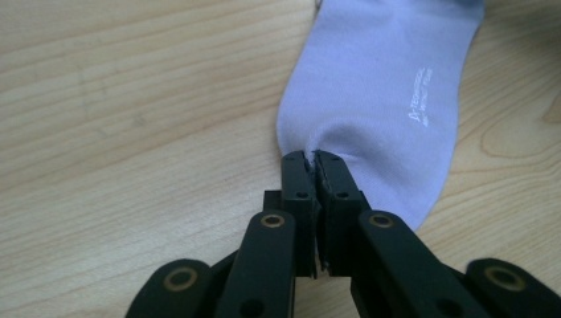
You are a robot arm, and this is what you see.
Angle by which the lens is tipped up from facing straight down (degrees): 23°
